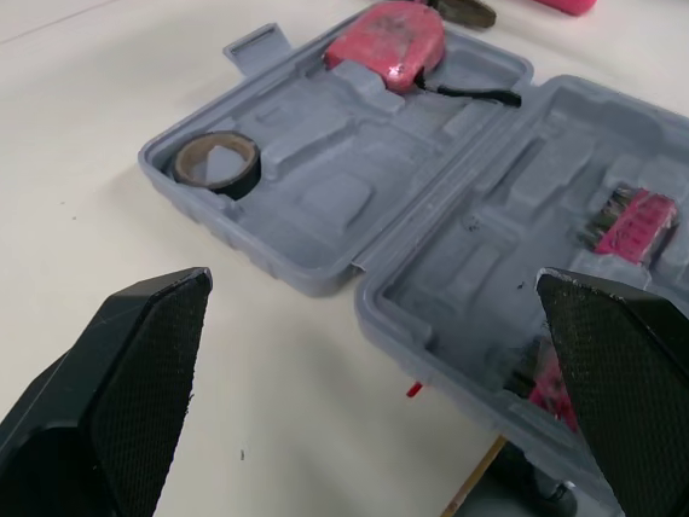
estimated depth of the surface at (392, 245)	0.193m
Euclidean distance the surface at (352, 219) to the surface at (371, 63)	0.112m
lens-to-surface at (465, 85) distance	0.294m
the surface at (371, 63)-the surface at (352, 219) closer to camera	The surface at (352, 219)
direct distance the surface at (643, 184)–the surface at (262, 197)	0.179m
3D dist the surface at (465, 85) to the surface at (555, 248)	0.133m
